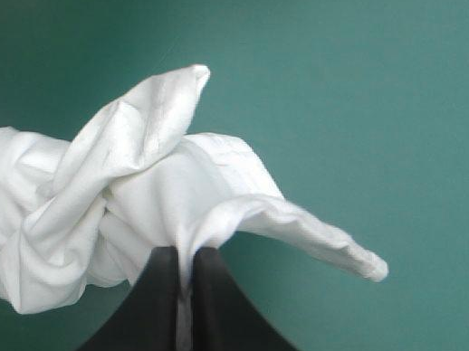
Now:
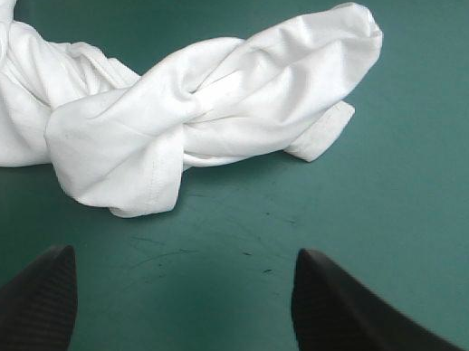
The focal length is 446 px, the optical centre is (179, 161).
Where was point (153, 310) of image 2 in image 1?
out of view
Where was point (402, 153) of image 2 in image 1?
[278, 256]
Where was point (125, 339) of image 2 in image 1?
out of view
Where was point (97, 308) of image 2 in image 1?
out of view
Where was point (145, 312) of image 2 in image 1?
out of view
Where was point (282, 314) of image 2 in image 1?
out of view
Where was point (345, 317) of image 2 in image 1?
on the gripper
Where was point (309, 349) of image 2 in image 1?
on the gripper
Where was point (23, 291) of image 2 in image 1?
on the gripper
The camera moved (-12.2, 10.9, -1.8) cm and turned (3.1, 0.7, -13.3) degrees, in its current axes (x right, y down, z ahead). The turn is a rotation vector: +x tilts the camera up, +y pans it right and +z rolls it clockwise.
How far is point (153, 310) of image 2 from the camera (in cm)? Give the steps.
Same point in image 1: out of view, so can't triangulate
Depth: about 32.9 cm
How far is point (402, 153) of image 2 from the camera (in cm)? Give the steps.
Same point in image 1: (278, 256)
Lens distortion: small
Without the rotation = (278, 256) rotated by (-3.1, -0.7, 13.3) degrees = (246, 301)
Shift in x = 246 - 402 = -156 px
Pixels from centre = 246 - 179 = 67 px
Depth = (focal length * move right - pixels from centre * move ahead) / shift = (446 * (-12.2) - 67 * (-1.8)) / (-156) = (-5441.2 - (-120.6)) / (-156) = -5320.6 / (-156) = 34.1 cm
